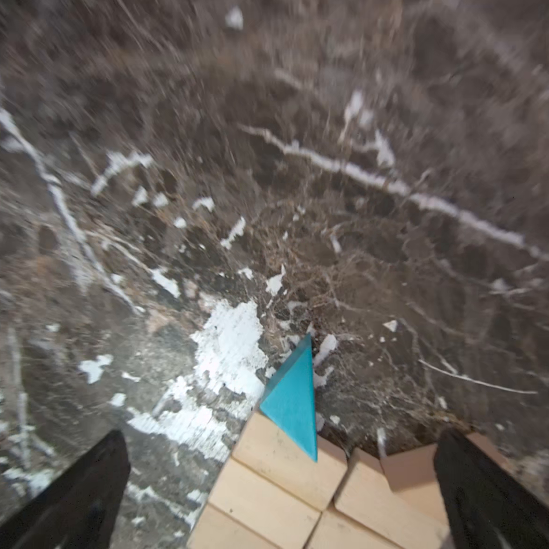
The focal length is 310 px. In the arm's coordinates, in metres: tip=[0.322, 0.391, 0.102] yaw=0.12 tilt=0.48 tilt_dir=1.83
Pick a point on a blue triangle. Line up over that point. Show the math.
Blue triangle: at (289, 398)
Where the gripper would land: (293, 377)
Gap right in the image ≈ -0.002 m
Gap up in the image ≈ -0.010 m
Image right, in the arm's axes = (cos(yaw), sin(yaw)) = (cos(0.12), sin(0.12)) = (0.993, 0.120)
Image up, in the arm's axes = (-sin(yaw), cos(yaw)) = (-0.120, 0.993)
Move = gap right × image right + gap up × image up = -0.002 × (0.993, 0.120) + (-0.010) × (-0.120, 0.993) = (-0.001, -0.010) m
New position = tip + move = (0.322, 0.391) + (-0.001, -0.010) = (0.321, 0.381) m
Distance to move = √((-0.001)² + (-0.010)²) = 0.010 m
Lined up before the move (within 0.02 m)? 0.010 < 0.02, so yes
